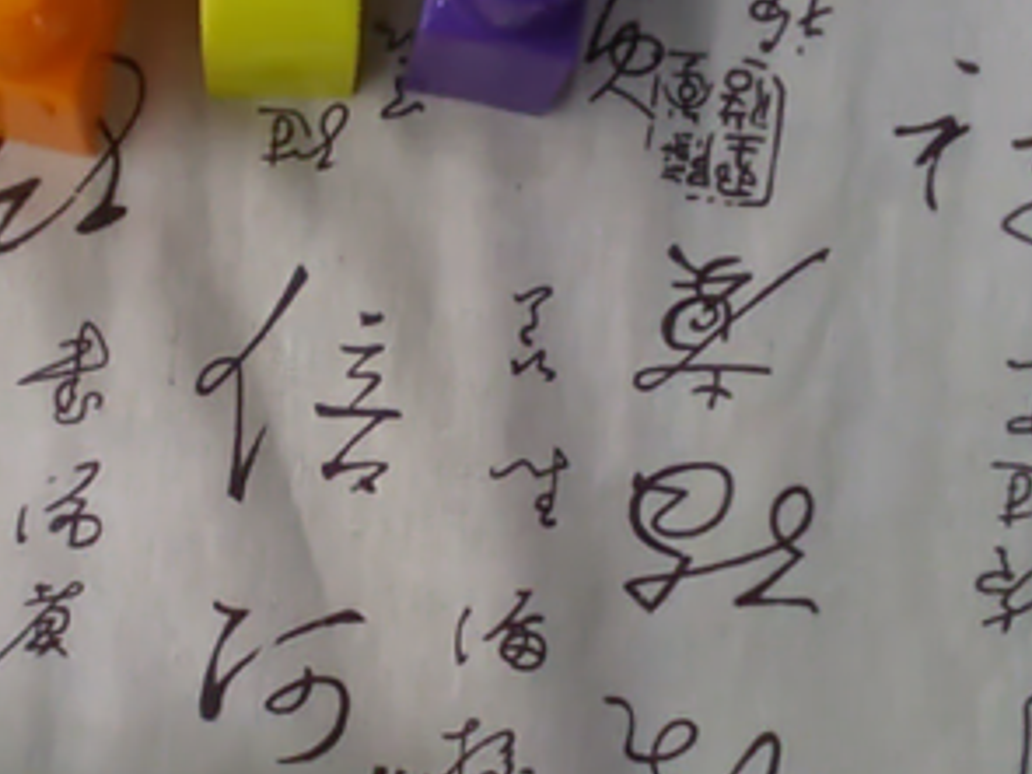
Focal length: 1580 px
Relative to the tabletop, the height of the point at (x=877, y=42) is 0.00 metres.
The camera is 0.33 metres above the tabletop.
